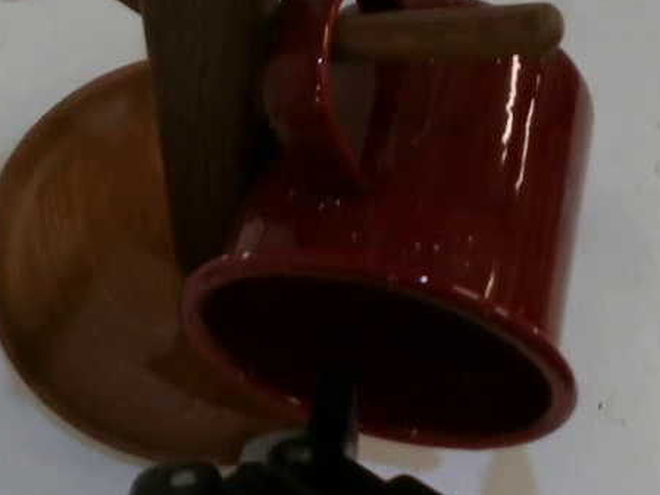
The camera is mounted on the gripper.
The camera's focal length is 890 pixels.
### Tell me how far into the scene the spot at pixel (626, 312) sits, measured from the camera.
(a) 330 mm (b) 109 mm (c) 190 mm
(a) 330 mm

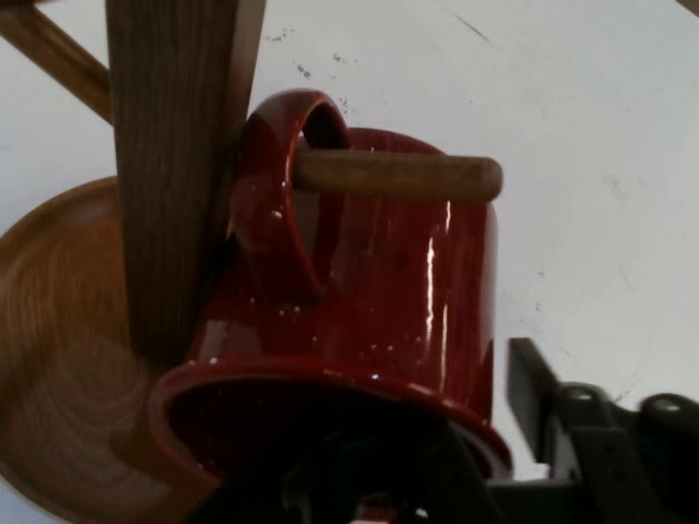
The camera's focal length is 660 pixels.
### Tell me how far into the scene the spot at pixel (532, 321) sits, measured from the camera.
(a) 330 mm (b) 601 mm (c) 1991 mm (d) 1094 mm
(a) 330 mm

